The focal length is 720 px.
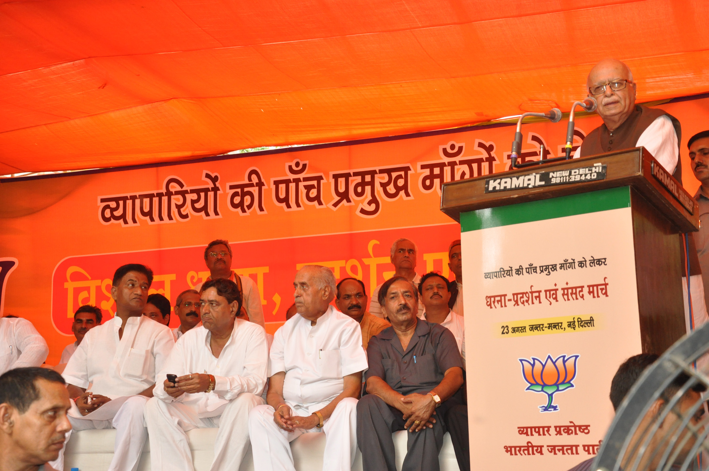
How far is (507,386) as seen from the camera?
230 centimetres

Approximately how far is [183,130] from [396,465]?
12.1ft

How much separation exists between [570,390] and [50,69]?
164 inches

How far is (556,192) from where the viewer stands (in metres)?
2.26

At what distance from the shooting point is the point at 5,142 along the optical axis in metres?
6.36

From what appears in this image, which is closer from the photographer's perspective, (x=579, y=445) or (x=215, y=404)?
(x=579, y=445)

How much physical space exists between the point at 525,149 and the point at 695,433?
5.51 metres

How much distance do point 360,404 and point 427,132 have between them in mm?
3333

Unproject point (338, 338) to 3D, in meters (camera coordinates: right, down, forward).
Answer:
(-0.10, 0.64, 4.42)

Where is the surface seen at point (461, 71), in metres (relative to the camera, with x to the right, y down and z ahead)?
(0.75, -1.14, 5.00)

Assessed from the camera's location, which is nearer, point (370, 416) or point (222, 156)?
point (370, 416)

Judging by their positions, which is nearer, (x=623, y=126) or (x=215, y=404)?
(x=623, y=126)

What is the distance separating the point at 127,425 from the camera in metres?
4.44

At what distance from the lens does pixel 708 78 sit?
16.9ft

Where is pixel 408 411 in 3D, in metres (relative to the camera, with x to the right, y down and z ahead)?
(0.28, 0.92, 3.73)

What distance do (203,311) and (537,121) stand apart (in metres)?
3.34

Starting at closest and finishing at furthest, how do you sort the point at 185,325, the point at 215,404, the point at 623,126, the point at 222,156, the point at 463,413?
the point at 623,126
the point at 463,413
the point at 215,404
the point at 185,325
the point at 222,156

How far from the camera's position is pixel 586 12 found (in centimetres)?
409

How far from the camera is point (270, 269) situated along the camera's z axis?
6.98m

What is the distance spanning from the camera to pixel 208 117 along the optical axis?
6.00 m

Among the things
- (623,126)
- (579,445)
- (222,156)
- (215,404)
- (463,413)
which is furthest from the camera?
(222,156)

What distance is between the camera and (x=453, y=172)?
255 inches

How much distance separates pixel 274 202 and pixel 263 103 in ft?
5.13
